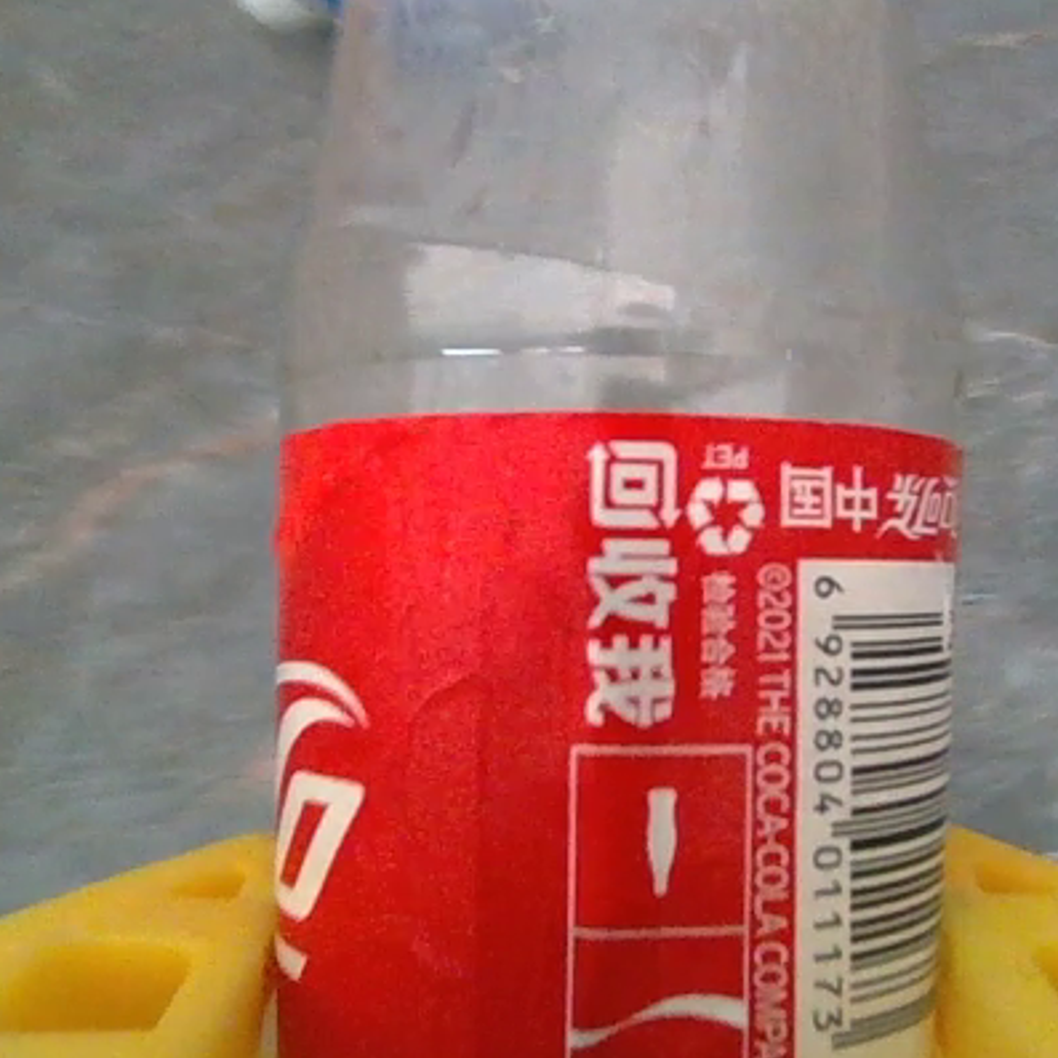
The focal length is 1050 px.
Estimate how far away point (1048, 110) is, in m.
0.263
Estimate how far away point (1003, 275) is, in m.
0.254
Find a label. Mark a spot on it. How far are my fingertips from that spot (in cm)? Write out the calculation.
Where the fingertips would meet: pixel (614, 881), depth: about 9.3 cm
Label: pixel (614, 664), depth: about 6.3 cm
Ahead = object depth - fingertip depth = 6.3 - 9.3 = -3.0 cm
Right of the fingertips: about 0.0 cm
Down from the fingertips: about -2.5 cm
Distance = sqrt(ahead^2 + right^2 + down^2) = sqrt((-3.0)^2 + 0.0^2 + (-2.5)^2) = 3.9 cm
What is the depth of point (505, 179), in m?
0.069
